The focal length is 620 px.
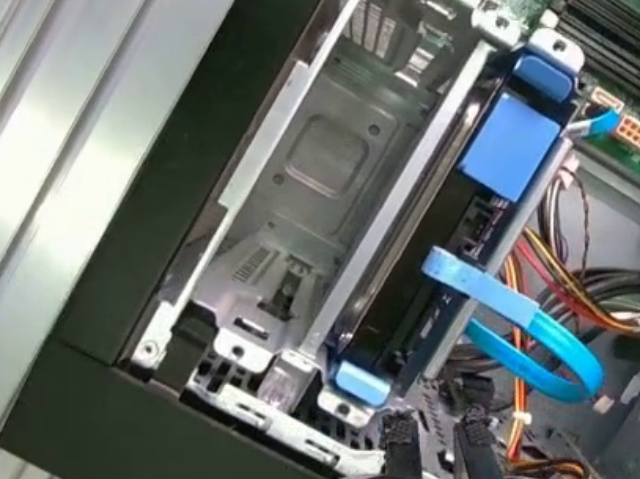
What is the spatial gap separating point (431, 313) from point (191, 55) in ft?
0.694

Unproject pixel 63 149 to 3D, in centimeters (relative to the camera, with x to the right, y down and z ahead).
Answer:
(-13.5, -4.8, 34.2)

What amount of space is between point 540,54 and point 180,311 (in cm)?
12.7

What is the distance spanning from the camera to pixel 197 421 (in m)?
0.177

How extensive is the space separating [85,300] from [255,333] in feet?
0.169

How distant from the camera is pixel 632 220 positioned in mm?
328

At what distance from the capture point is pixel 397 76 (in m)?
0.322

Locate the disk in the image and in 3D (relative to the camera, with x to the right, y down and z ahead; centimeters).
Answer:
(423, 244), at (3.2, 0.1, 18.8)

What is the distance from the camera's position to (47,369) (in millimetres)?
176

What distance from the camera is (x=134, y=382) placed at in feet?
0.578

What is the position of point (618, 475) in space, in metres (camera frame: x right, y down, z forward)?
(0.159, 0.126, 0.320)

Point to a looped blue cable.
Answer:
[562, 343]

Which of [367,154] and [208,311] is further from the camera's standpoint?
[367,154]

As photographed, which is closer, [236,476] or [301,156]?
[236,476]

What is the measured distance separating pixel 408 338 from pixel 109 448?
0.296 ft

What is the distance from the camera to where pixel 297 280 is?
0.287m

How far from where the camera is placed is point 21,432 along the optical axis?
17.9 cm

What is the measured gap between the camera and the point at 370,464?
181mm

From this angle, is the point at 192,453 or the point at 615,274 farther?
the point at 615,274
